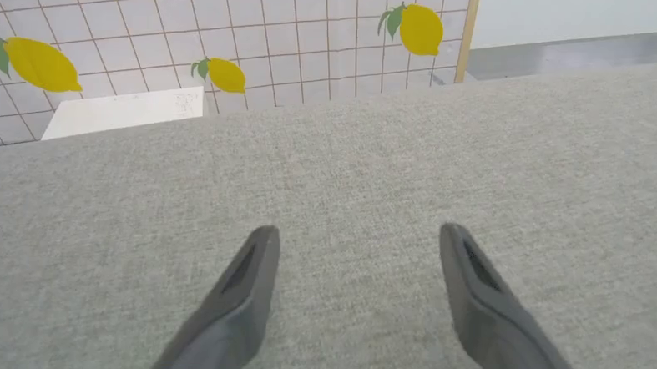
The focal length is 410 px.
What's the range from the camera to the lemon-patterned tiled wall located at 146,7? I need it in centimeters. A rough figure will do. Somewhere near 60 centimeters.
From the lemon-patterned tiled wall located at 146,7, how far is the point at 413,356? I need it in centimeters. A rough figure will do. roughly 64 centimeters
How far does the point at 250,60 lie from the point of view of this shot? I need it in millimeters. The point at 250,60 sits about 682 millimeters away.
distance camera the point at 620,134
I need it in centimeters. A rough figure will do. It's 21 centimeters away.
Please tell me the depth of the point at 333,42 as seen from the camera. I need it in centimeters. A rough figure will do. The point at 333,42 sits about 69 centimeters away.
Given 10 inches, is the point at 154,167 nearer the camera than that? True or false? True
